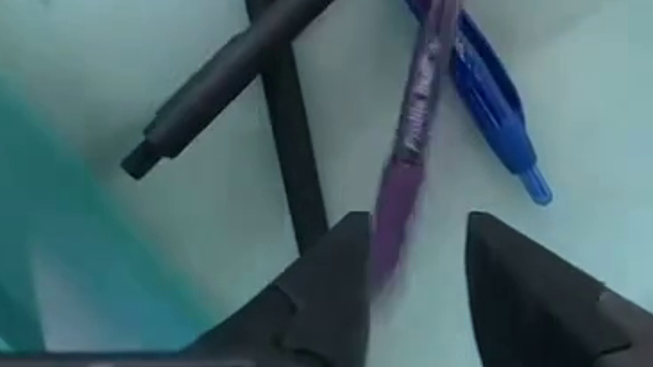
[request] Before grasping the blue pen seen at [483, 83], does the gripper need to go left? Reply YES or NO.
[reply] NO
